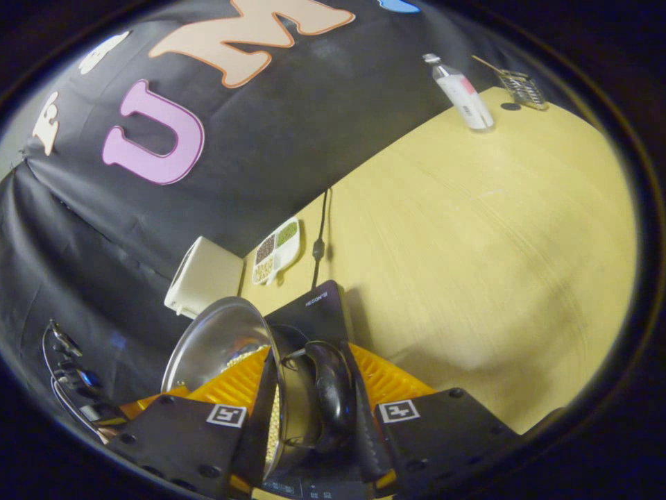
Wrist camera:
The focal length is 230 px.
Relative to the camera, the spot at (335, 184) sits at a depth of 53 cm.
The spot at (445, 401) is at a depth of 6 cm.
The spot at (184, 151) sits 37 cm from the camera.
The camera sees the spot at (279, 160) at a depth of 46 cm.
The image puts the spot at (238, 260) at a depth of 61 cm.
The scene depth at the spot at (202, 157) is 40 cm.
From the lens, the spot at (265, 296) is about 45 cm away.
